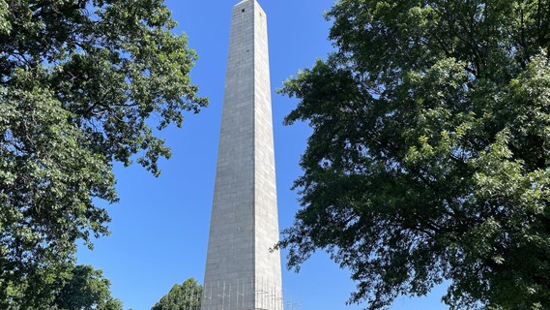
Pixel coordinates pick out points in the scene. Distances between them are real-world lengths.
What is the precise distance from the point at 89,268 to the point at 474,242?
35.5 m

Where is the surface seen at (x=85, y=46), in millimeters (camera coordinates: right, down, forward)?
(-5922, -3398, 13717)

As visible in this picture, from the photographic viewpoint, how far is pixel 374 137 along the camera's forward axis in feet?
44.4

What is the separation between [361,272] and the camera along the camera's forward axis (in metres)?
13.5

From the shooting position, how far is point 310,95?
14.7 metres

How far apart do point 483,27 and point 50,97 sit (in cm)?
1179

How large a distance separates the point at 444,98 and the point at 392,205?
350cm

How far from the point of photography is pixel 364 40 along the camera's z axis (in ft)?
45.2

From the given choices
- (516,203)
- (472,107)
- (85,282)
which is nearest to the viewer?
(516,203)

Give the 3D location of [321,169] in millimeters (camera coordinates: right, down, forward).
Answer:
(1456, 442, 13988)

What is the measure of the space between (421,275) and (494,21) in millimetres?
7124

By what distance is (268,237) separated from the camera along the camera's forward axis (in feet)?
70.4

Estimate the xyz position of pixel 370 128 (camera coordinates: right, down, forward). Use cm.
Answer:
(289, -80, 1347)

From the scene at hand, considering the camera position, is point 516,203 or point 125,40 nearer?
point 516,203

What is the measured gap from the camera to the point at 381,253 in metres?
13.3

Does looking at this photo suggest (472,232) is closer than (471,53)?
Yes

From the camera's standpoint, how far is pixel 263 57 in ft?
86.8

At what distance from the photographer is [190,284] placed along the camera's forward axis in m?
46.8

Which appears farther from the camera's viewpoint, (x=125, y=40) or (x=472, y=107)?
(x=125, y=40)

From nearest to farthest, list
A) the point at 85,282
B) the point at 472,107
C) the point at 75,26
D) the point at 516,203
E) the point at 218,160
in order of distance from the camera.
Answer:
the point at 516,203, the point at 472,107, the point at 75,26, the point at 218,160, the point at 85,282

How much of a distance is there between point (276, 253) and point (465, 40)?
13470 millimetres

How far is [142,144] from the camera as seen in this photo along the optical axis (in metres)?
15.6

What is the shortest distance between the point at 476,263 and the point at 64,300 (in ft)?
111
